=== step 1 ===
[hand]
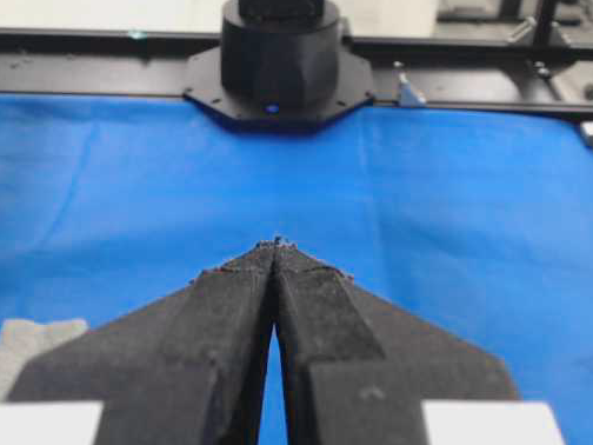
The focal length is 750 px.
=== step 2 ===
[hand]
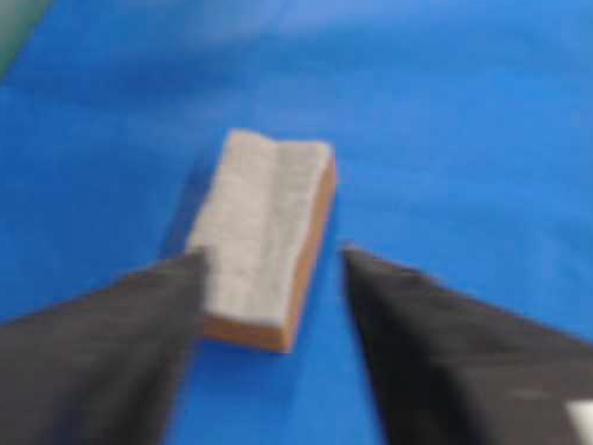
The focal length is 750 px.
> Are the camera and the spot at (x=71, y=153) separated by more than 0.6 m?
No
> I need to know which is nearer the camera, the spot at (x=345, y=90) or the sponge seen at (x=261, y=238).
That's the sponge seen at (x=261, y=238).
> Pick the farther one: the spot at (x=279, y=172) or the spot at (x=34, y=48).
It would be the spot at (x=34, y=48).
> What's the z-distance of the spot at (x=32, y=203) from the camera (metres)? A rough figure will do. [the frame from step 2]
Roughly 0.39 m.
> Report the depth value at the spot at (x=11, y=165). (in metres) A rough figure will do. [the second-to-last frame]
0.67 m.
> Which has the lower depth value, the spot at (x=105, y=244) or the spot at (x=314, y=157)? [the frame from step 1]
The nearer one is the spot at (x=105, y=244).
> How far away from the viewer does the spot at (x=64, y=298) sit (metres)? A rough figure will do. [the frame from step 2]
About 0.35 m.
